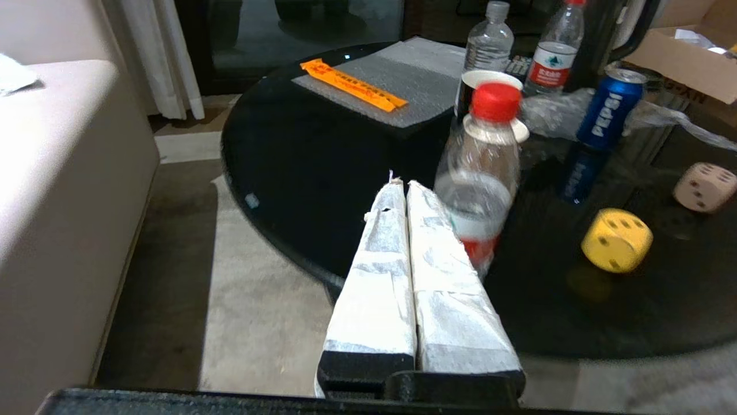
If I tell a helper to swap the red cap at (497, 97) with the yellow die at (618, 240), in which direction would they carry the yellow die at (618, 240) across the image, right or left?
Left.
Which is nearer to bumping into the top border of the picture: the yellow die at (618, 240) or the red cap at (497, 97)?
The red cap.
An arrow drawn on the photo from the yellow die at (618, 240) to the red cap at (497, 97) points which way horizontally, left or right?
Left.
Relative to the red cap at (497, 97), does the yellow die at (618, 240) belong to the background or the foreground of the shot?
The background.
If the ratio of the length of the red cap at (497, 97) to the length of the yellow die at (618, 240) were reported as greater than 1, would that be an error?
Yes.
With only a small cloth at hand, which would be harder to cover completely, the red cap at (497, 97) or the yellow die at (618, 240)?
The yellow die.
